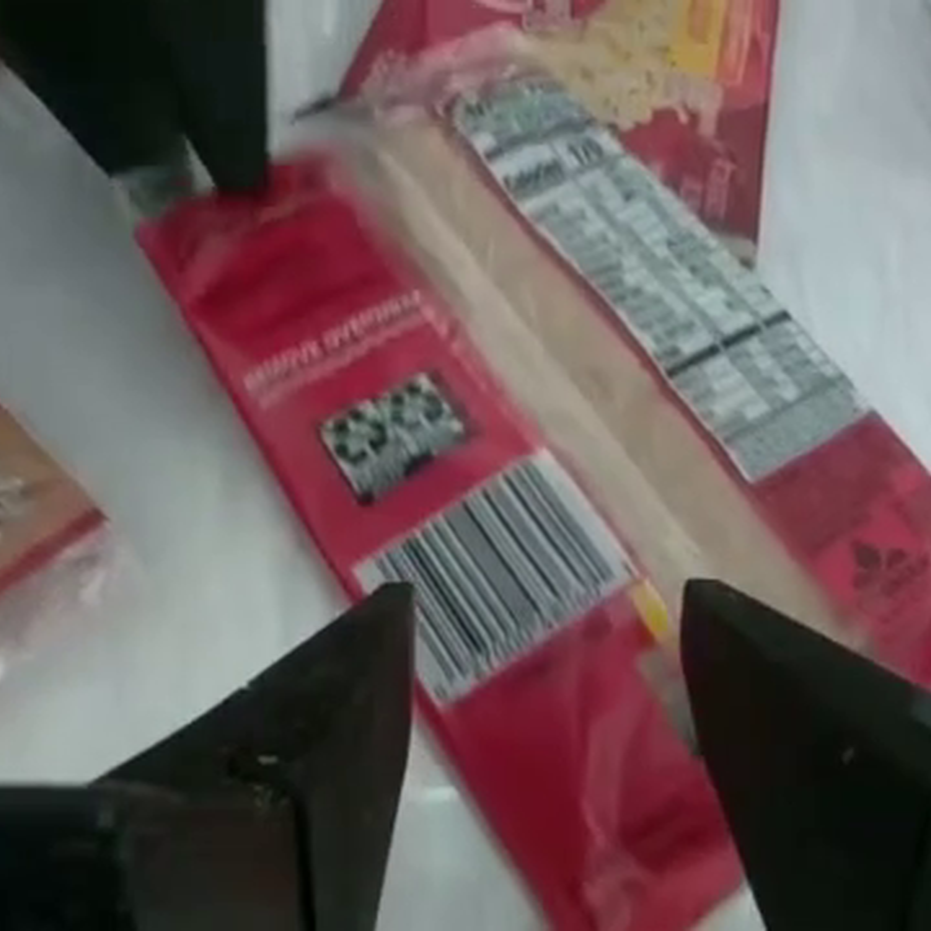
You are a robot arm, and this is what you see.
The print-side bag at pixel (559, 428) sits 14.9 cm from the camera.
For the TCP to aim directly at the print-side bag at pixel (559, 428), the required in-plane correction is 0.6 cm right and 1.0 cm up.
